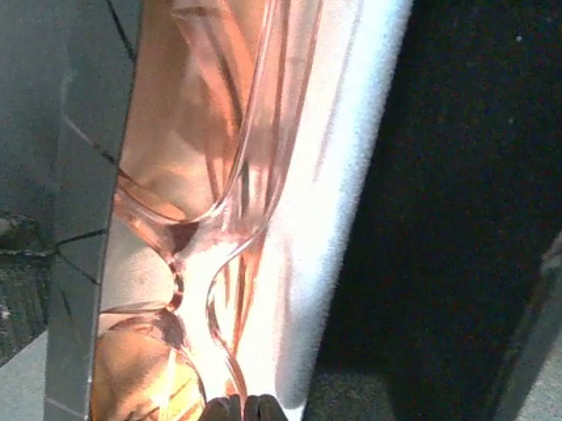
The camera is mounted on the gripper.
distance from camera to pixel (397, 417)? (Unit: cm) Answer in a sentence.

The distance between the lens and pixel (397, 417) is 12.0 centimetres.

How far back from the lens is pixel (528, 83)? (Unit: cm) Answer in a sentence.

The camera is separated from pixel (528, 83) by 9.8 centimetres.

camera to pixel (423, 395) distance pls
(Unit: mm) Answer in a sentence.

Along the camera's viewing axis, pixel (423, 395) is 117 millimetres out.

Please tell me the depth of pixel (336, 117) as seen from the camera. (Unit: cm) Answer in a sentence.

Pixel (336, 117) lies at roughly 10.4 centimetres from the camera.

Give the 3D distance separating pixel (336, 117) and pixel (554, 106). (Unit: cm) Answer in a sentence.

Measured point to point, pixel (336, 117) and pixel (554, 106) are 3.8 centimetres apart.

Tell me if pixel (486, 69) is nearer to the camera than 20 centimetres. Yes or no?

yes

